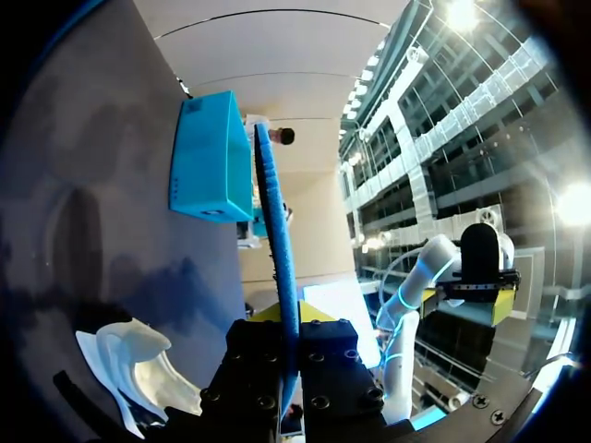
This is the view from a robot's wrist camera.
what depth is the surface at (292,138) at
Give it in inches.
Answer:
That's 76.3 in.
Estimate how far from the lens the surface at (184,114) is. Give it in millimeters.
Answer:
379 mm, roughly.
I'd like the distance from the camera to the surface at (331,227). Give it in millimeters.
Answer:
2584 mm from the camera.
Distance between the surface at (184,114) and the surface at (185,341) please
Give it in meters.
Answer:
0.547 m or so.
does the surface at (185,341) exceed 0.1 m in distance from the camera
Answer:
Yes
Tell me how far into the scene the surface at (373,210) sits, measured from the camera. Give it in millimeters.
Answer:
Around 6689 mm.
